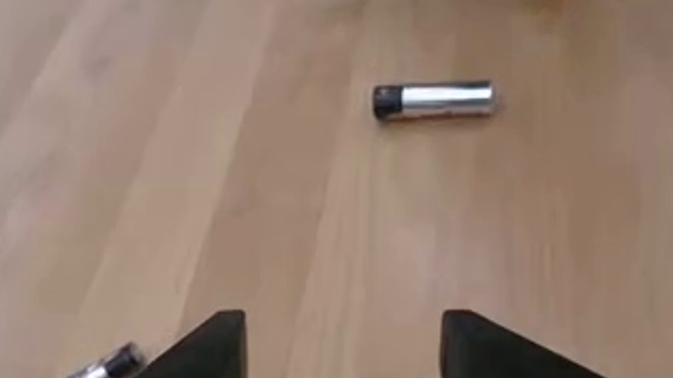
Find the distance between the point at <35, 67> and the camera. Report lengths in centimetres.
39.6 centimetres.
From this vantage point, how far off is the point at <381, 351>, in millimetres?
234 millimetres.
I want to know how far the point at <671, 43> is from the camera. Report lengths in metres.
0.293 metres.
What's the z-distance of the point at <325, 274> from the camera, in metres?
0.259 metres.
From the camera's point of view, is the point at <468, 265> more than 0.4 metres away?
No.
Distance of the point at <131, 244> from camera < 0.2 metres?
No.
